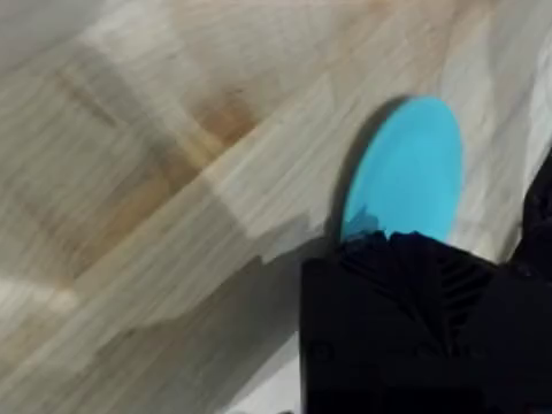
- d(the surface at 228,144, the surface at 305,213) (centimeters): 5.3
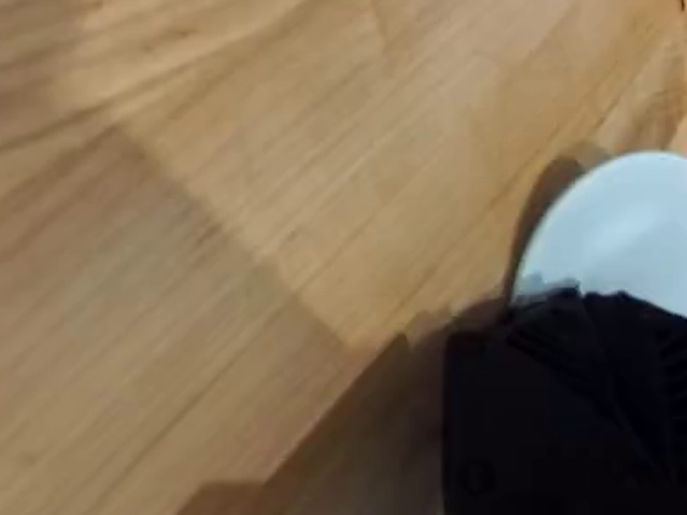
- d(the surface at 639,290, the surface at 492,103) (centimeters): 7.6
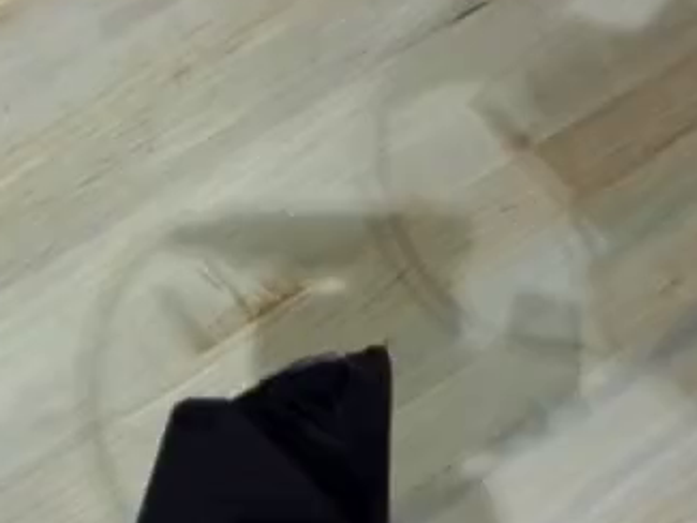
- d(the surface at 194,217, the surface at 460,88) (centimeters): 17.9
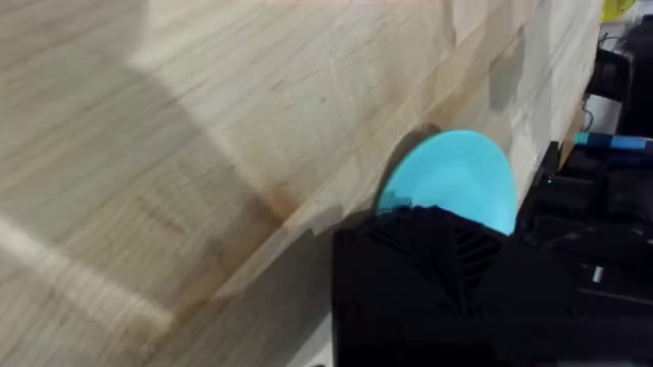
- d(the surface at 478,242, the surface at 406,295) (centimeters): 4.8
